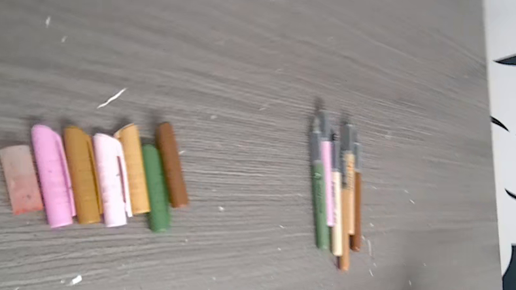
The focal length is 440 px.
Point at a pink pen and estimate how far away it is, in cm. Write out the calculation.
Location: (50, 155)
Endpoints: (44, 125), (63, 225)
Span in the image = √((63 − 44)² + (225 − 125)²) = 102 px
True span ≈ 5.8 cm
Distance = focal length × true span ÷ span in the image = 440 × 5.8 ÷ 102 = 25.0 cm
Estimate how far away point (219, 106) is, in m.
0.370
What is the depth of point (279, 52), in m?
0.424
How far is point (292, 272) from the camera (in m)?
0.414
